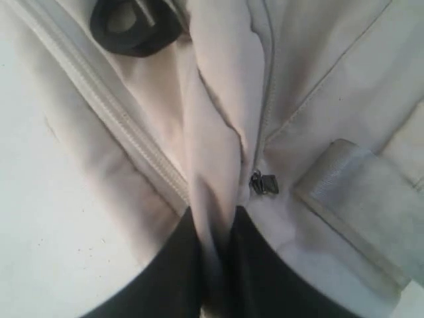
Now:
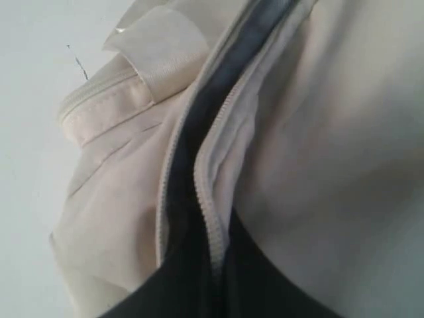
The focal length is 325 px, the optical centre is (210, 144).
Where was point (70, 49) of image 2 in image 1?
out of view
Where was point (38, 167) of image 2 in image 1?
out of view
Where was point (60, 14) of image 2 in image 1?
out of view
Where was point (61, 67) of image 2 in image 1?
out of view
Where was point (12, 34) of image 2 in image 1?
out of view
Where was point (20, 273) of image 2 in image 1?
out of view
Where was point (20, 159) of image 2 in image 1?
out of view
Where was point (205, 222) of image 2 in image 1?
on the gripper
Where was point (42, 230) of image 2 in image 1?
out of view
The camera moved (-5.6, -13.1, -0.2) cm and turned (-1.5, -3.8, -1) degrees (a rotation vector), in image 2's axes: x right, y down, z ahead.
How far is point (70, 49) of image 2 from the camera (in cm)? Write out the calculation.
Same point in image 1: out of view, so can't triangulate
Estimated depth ≈ 30.0 cm
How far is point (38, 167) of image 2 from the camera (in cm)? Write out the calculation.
Same point in image 1: out of view, so can't triangulate
Estimated depth ≈ 28.5 cm
